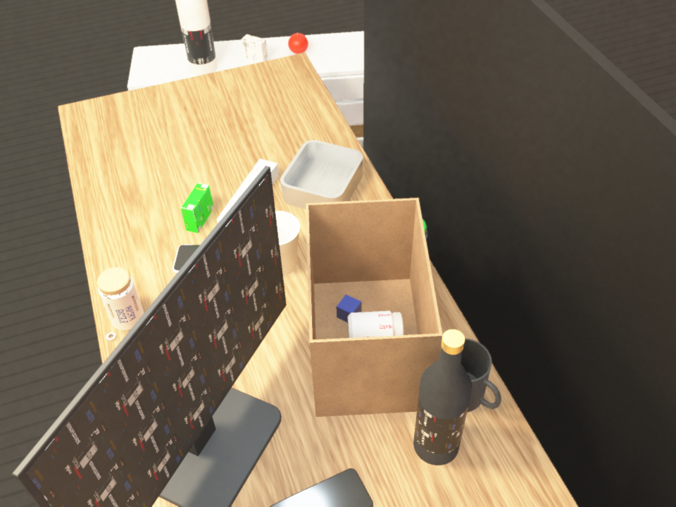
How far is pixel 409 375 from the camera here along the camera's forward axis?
118.0 cm

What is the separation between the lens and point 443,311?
4.624ft

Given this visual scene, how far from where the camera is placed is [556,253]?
1.360m

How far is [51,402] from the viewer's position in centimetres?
208.1

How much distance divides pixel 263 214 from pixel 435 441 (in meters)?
0.441

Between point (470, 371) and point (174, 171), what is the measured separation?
83.0 centimetres

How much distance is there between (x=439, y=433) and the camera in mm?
1120

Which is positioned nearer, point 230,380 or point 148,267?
point 230,380

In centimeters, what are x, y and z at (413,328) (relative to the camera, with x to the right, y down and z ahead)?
(14.2, 14.1, 138.0)

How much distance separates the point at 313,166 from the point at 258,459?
731 mm

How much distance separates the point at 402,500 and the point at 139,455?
16.63 inches

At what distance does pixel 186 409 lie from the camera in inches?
42.83

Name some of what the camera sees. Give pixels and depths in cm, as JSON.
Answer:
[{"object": "monitor", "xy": [176, 383], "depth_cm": 103.0}, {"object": "bottle", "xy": [443, 403], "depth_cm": 106.0}]

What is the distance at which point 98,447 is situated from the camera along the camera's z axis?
89.5cm

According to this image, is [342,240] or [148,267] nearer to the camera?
[342,240]

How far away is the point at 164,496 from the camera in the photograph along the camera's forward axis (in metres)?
1.163

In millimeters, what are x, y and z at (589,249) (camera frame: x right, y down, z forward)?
(428, -7, 1249)

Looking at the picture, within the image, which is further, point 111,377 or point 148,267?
point 148,267
